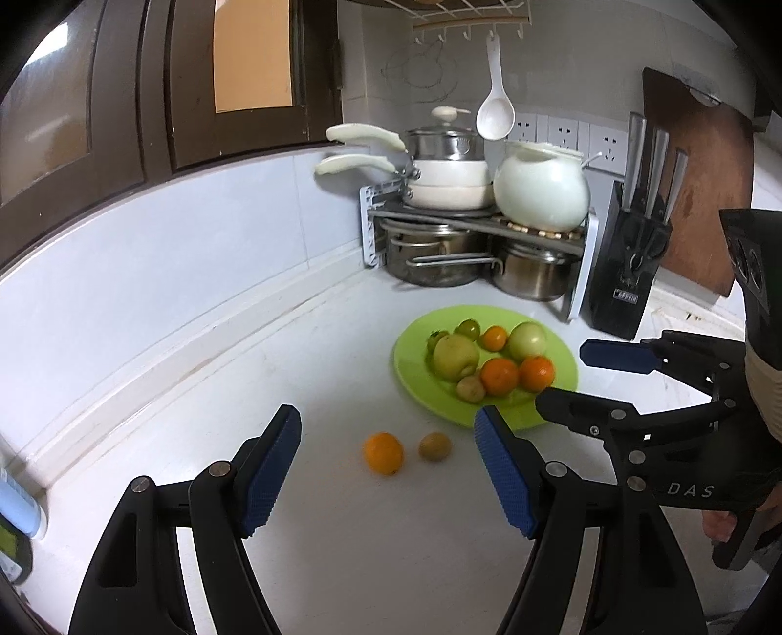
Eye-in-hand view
Checking the green plate located at column 417, row 376 against the brownish fruit located at column 435, row 447, the one with less depth is the brownish fruit.
As for the pot rack located at column 468, row 221 and the white counter located at column 196, row 390, the farther away is the pot rack.
The width across the brownish fruit located at column 435, row 447 works out to 1.1 inches.
